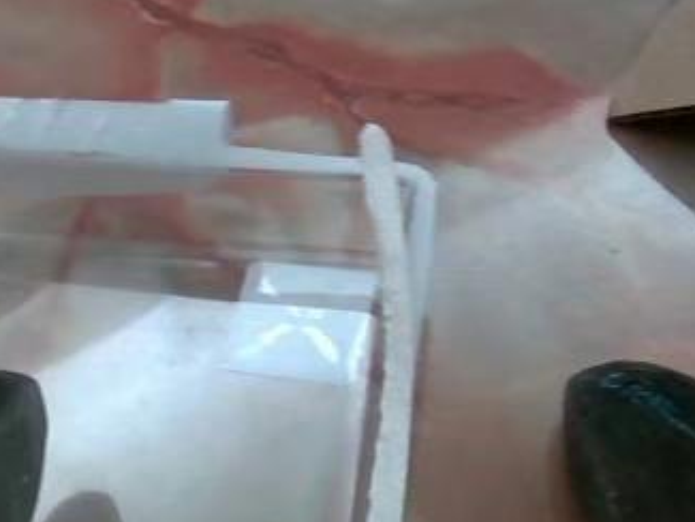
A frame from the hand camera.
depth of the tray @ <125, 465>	4.5 in
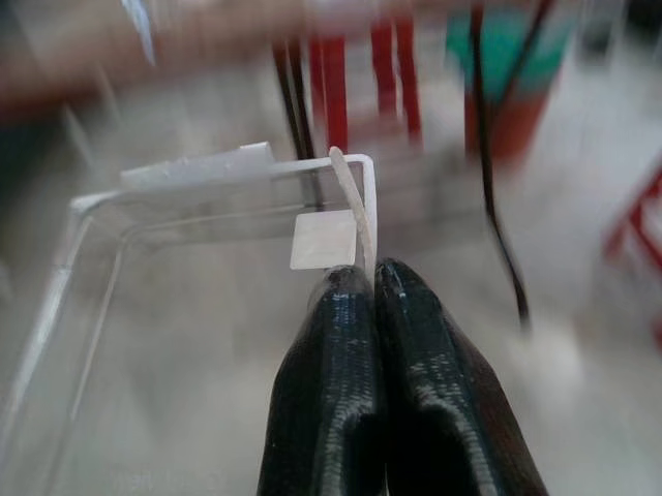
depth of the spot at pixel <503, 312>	36.0 in
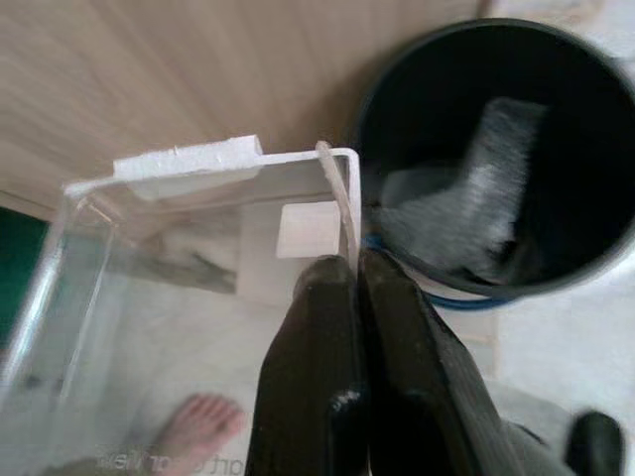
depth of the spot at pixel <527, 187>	20.9 in
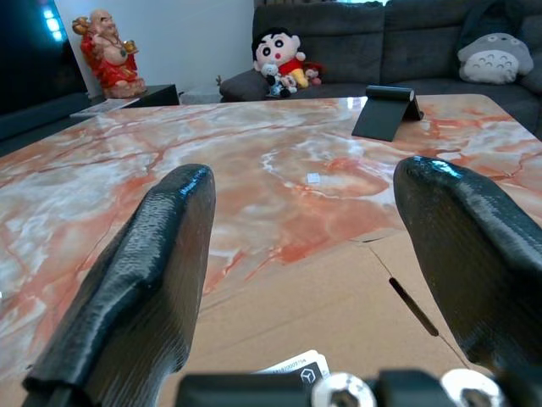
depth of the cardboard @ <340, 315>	7.3 in
